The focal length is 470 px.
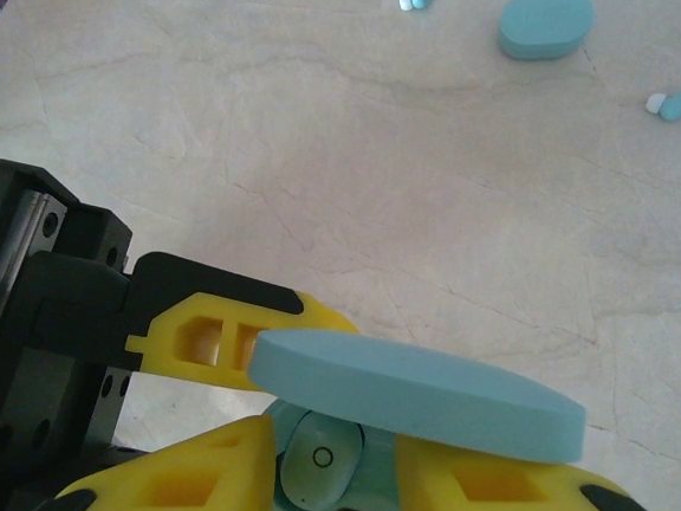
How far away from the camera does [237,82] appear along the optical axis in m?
0.397

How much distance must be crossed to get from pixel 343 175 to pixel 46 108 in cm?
30.8

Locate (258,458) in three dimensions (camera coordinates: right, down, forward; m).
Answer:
(-0.013, 0.033, 0.074)

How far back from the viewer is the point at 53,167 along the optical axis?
0.429 m

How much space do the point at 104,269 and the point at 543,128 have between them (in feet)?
1.058

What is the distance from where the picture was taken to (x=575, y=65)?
33.6 centimetres

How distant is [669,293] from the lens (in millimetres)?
302

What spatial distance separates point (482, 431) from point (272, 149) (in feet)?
1.118

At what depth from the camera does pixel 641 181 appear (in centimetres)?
31.6

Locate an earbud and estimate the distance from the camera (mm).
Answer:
[318, 458], 95 mm

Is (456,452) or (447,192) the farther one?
(447,192)

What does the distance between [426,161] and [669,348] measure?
20.1cm

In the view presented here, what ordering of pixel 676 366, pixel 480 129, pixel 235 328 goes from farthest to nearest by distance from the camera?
1. pixel 480 129
2. pixel 676 366
3. pixel 235 328

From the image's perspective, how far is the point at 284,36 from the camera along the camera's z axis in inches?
15.45

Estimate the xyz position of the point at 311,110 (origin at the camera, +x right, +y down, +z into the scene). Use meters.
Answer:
(-0.024, -0.117, 0.377)

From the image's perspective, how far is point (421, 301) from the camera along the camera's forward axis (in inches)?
13.25

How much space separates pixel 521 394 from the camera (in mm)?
76

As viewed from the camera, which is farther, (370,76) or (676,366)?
(370,76)
